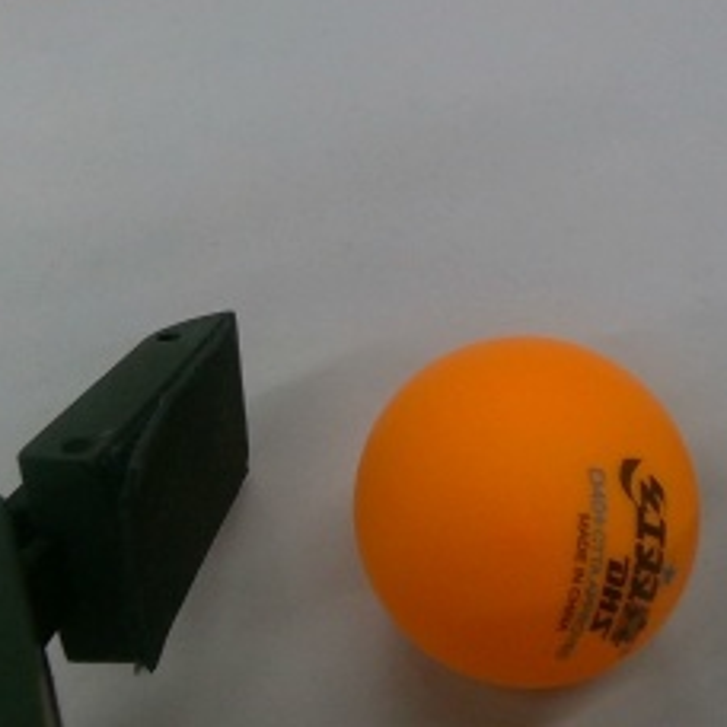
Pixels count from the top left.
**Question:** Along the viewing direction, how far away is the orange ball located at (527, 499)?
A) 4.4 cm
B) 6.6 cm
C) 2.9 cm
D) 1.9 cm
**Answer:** B

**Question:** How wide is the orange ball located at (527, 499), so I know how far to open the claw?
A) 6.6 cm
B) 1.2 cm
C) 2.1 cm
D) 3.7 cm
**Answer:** D

